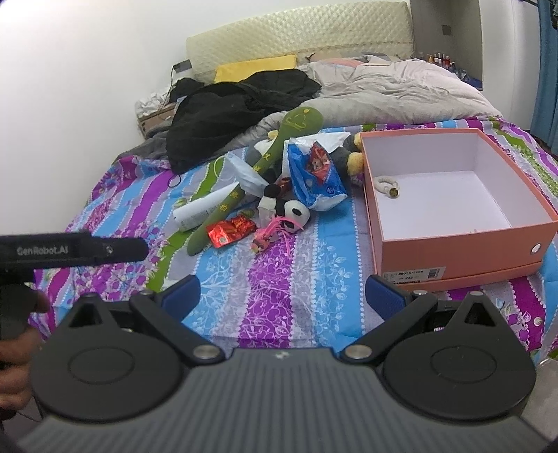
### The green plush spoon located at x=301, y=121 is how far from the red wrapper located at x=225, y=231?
12.0 inches.

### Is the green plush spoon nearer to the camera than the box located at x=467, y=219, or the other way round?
The box.

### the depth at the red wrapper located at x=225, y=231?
20.6 inches.

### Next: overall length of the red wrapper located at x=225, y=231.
3.8 inches.

